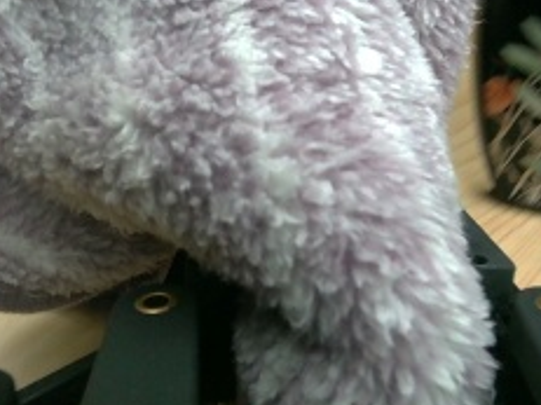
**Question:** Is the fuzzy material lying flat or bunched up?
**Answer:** Bunched up

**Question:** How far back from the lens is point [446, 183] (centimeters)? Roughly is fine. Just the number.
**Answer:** 7

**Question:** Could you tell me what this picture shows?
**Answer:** A fluffy pale purple and white fabric item is seen close up against black gripper parts, with a light wooden surface and a dark object with green and orange on it behind.

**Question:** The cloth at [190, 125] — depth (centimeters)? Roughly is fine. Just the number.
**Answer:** 6

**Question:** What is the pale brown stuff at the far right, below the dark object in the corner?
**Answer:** A wooden surface

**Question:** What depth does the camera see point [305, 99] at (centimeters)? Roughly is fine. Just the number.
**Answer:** 6

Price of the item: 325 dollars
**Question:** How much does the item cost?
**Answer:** 325 dollars

